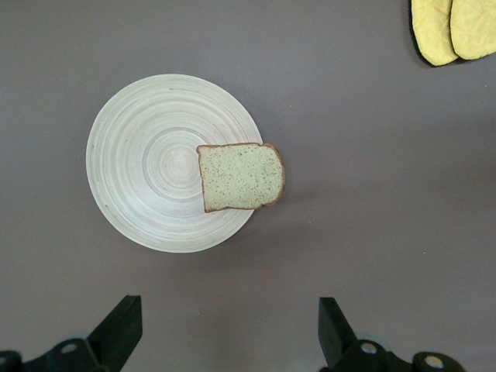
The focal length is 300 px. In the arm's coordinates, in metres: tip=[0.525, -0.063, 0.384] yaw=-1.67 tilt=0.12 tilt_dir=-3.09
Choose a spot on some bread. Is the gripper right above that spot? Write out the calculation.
Bread: pixel (242, 173)
Spot straight below the gripper: (240, 184)
Error right in the image ≈ 0.004 m
Error up in the image ≈ 0.017 m
Image right, in the arm's axes = (cos(yaw), sin(yaw)) = (cos(-1.67), sin(-1.67)) = (-0.099, -0.995)
Image up, in the arm's axes = (-sin(yaw), cos(yaw)) = (0.995, -0.099)
Move = error right × image right + error up × image up = 0.004 × (-0.099, -0.995) + 0.017 × (0.995, -0.099) = (0.017, -0.006) m
New position = tip + move = (0.525, -0.063) + (0.017, -0.006) = (0.542, -0.069) m
Length of the move = √(0.017² + (-0.006)²) = 0.018 m
Lined up (within 0.02 m)? 0.018 < 0.02, so yes
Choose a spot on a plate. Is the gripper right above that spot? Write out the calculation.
Plate: pixel (147, 132)
Spot straight below the gripper: (240, 184)
Error right in the image ≈ -0.156 m
Error up in the image ≈ 0.087 m
Image right, in the arm's axes = (cos(yaw), sin(yaw)) = (cos(-1.67), sin(-1.67)) = (-0.099, -0.995)
Image up, in the arm's axes = (-sin(yaw), cos(yaw)) = (0.995, -0.099)
Move = error right × image right + error up × image up = -0.156 × (-0.099, -0.995) + 0.087 × (0.995, -0.099) = (0.102, 0.147) m
New position = tip + move = (0.525, -0.063) + (0.102, 0.147) = (0.627, 0.084) m
Length of the move = √(0.102² + 0.147²) = 0.179 m
Lined up (within 0.02 m)? 0.179 ≥ 0.02, so no
